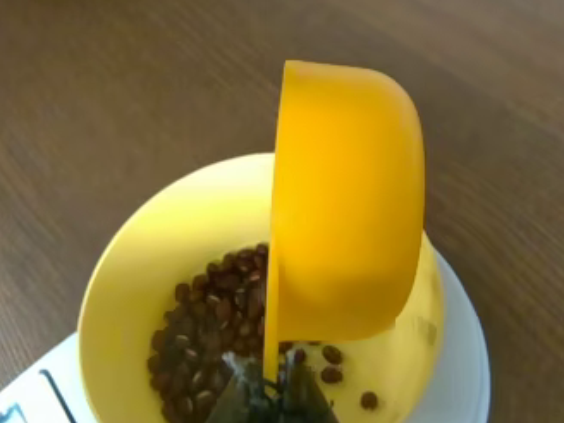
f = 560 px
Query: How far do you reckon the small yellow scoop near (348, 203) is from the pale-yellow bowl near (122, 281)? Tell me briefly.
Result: Looks like 13 cm.
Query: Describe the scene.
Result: A yellow-orange scoop is held above a pale-yellow bowl with dark red-brown beans in it. The bowl rests on something white on a brown wood-grain surface. Dark gripper tips show at the bottom edge.
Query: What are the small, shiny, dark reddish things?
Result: They are beans.
